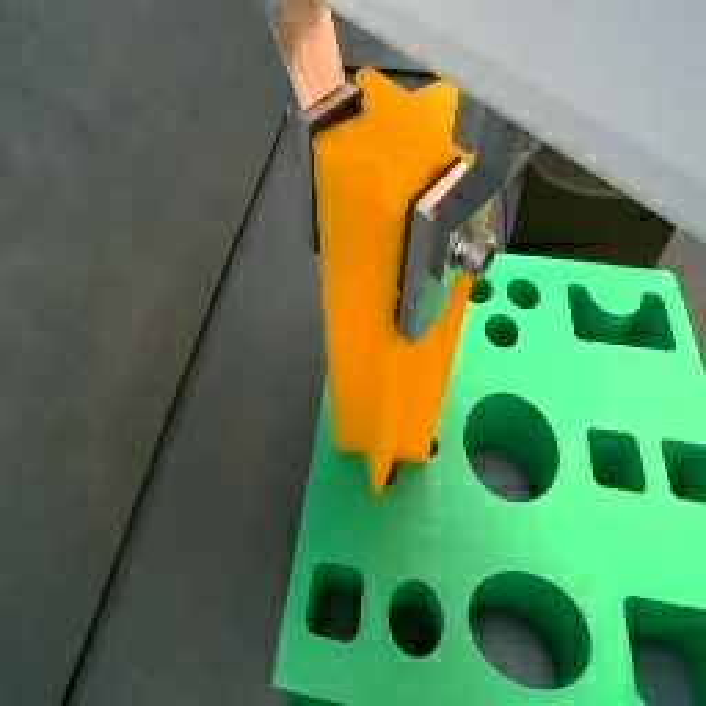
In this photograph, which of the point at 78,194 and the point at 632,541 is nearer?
the point at 632,541

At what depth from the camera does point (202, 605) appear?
0.871ft

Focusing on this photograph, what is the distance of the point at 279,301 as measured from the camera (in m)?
0.378

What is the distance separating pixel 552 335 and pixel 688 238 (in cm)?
20.6

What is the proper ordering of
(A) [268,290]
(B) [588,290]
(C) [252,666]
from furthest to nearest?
(A) [268,290] > (B) [588,290] > (C) [252,666]

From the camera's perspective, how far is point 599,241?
35.2cm

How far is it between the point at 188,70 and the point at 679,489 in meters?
0.461

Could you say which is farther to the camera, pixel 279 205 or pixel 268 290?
pixel 279 205

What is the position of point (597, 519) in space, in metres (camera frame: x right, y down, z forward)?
(0.134, 0.065, 0.227)

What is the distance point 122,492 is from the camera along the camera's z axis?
286 mm

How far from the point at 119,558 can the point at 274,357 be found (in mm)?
151

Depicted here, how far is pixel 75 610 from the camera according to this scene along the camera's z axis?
253 mm

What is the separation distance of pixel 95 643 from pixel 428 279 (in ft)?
0.864

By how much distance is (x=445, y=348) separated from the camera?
170 millimetres

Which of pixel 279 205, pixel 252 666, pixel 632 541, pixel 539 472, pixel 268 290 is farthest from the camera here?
pixel 279 205

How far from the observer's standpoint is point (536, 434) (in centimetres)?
26.8

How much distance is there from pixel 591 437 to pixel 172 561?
267 millimetres

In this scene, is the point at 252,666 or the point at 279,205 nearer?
the point at 252,666

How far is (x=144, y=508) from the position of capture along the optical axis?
0.297 m

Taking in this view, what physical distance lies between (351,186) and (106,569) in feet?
0.818

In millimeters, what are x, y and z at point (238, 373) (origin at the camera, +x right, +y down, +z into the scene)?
(-85, 11, 345)

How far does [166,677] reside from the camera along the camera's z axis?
0.815ft

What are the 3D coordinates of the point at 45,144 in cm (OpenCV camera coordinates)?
(-20.5, -10.9, 29.3)
